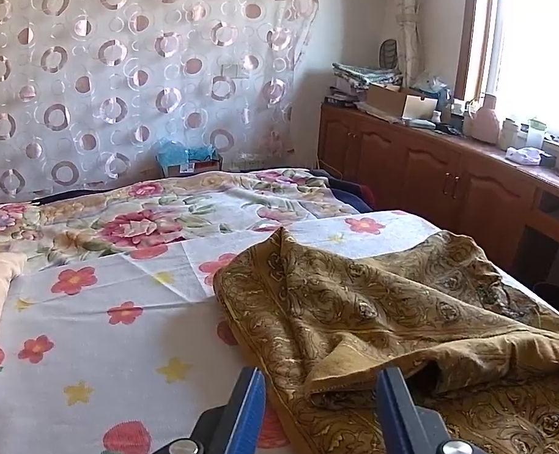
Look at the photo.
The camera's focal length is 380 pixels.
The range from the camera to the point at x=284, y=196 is 4.5 feet.
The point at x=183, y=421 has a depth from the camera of 0.7 feet.
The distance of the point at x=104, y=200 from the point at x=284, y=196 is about 2.2 feet.
